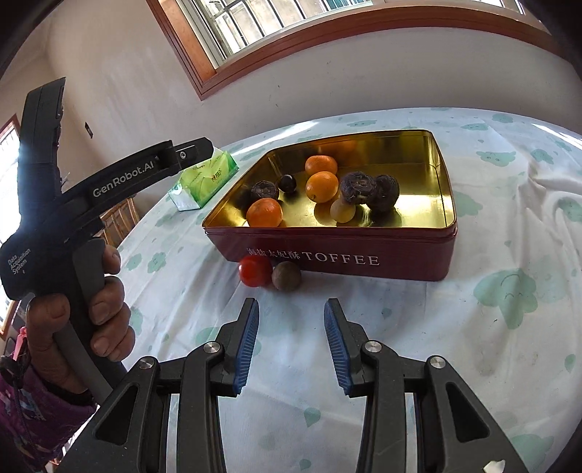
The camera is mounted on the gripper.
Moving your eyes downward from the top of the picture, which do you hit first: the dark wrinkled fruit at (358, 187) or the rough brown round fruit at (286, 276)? the dark wrinkled fruit
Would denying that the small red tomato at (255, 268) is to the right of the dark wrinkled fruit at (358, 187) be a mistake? no
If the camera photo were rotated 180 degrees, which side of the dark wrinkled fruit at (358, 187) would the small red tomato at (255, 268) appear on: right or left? right
